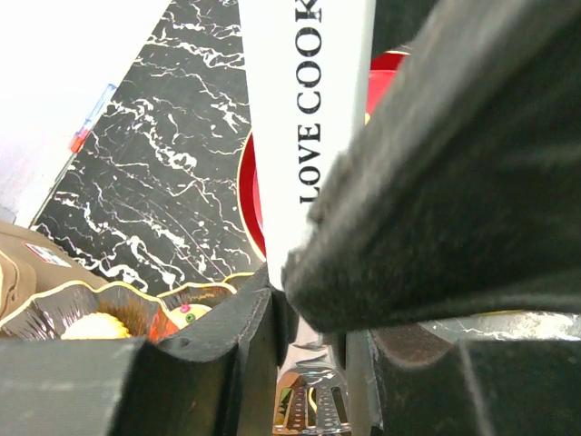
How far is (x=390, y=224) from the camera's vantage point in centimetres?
4.1

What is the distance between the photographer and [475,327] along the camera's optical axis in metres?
0.383

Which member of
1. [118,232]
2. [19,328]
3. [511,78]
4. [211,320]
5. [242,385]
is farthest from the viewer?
[118,232]

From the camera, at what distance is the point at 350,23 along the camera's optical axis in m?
0.070

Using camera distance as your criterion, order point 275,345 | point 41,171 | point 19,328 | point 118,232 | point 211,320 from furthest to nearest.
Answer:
point 41,171, point 118,232, point 19,328, point 275,345, point 211,320

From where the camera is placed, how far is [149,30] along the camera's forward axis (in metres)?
0.636

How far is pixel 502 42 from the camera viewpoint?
2.9 cm

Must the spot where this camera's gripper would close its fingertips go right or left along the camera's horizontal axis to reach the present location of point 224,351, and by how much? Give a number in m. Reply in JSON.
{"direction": "left", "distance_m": 0.019}

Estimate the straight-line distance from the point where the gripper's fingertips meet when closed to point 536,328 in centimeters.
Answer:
32.9

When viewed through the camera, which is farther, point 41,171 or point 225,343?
point 41,171

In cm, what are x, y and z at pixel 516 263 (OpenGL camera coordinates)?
(2.6, -0.5, -4.4)

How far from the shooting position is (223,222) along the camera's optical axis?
505mm

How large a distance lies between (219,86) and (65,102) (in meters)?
0.235

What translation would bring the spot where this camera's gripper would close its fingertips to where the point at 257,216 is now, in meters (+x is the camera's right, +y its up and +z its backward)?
(-0.048, 0.021, -0.337)

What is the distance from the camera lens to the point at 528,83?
3.0 centimetres

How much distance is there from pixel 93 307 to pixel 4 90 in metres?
0.455

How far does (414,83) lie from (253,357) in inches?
2.27

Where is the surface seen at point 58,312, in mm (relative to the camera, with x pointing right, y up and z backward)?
(-136, -55, -238)

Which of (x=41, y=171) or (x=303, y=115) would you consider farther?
(x=41, y=171)

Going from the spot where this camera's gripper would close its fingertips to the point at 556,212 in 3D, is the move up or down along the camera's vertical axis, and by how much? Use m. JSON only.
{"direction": "up", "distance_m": 0.020}

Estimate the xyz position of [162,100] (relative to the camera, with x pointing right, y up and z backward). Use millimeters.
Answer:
(-188, 173, -592)

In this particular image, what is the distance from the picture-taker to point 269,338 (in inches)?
3.83

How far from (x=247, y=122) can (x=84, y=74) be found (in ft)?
0.891

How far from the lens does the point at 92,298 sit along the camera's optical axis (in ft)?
0.768

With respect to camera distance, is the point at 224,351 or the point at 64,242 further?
the point at 64,242

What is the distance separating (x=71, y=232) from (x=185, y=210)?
18.6cm

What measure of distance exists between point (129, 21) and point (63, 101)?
15.8cm
